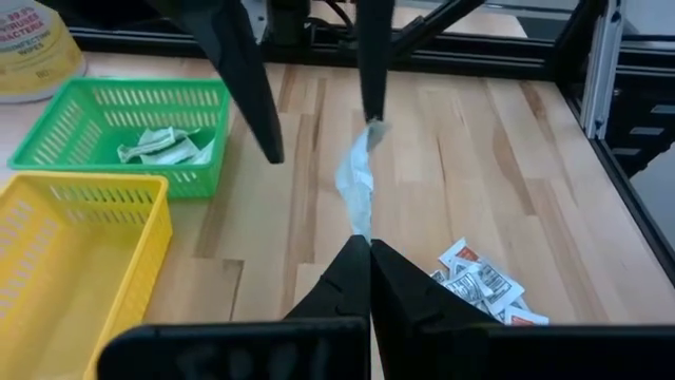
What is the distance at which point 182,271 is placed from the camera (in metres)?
0.270

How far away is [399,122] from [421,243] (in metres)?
0.154

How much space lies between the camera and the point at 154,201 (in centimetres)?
26.6

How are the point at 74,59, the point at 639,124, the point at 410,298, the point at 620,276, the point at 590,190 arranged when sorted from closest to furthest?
the point at 410,298, the point at 620,276, the point at 590,190, the point at 74,59, the point at 639,124

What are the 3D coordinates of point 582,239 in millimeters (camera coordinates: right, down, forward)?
(222, 42, 310)

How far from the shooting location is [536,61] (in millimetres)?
457

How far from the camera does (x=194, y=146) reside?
343 mm

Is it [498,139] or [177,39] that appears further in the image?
[177,39]

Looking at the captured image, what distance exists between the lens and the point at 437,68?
0.447 m

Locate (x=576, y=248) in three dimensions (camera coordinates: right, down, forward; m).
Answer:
(0.211, 0.049, 0.303)

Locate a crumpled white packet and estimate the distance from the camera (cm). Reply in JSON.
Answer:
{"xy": [355, 184], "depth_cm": 11.0}

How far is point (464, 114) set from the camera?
40.6cm

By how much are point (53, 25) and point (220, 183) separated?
0.252 m

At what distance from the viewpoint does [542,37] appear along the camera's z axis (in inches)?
19.40

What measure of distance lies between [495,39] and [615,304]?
36.4 centimetres

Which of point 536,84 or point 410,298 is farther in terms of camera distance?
point 536,84

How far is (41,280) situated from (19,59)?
0.238 metres

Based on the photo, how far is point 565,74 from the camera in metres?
0.446
